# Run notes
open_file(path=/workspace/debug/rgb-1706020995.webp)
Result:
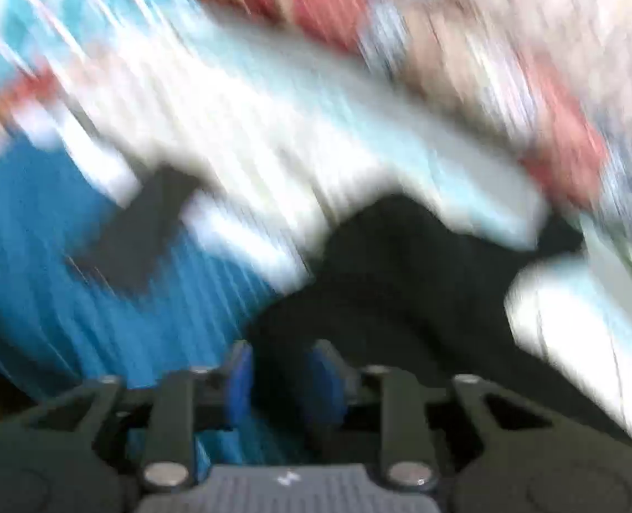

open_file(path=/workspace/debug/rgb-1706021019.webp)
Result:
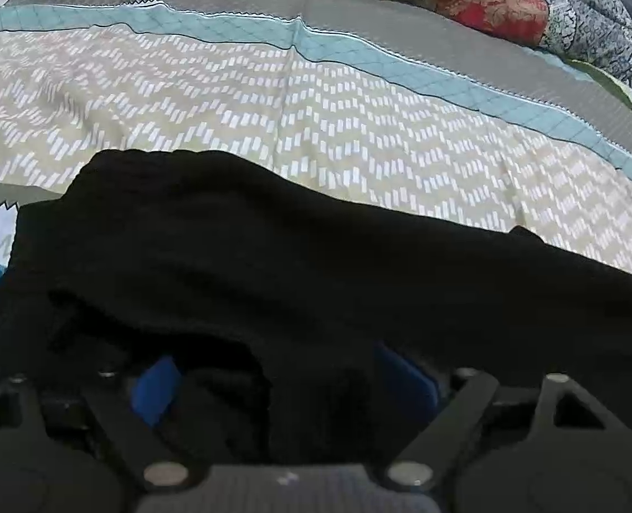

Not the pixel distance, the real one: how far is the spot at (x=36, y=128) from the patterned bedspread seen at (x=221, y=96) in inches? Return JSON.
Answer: {"result_in": 5.9}
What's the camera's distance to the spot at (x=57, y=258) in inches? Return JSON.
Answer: {"result_in": 5.8}
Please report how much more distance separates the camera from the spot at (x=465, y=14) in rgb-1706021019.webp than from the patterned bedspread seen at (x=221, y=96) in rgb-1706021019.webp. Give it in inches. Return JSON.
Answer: {"result_in": 11.2}
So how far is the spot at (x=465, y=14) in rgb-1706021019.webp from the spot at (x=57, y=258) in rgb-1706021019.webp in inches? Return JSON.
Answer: {"result_in": 28.1}
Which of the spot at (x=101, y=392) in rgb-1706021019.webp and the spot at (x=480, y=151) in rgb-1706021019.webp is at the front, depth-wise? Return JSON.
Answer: {"result": "spot at (x=101, y=392) in rgb-1706021019.webp"}
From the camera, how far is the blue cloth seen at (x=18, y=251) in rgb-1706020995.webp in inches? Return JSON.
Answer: {"result_in": 9.7}
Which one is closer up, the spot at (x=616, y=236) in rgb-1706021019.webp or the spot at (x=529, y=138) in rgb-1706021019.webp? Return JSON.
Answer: {"result": "spot at (x=616, y=236) in rgb-1706021019.webp"}
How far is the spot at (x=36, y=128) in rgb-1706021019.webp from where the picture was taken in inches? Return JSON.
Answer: {"result_in": 9.6}
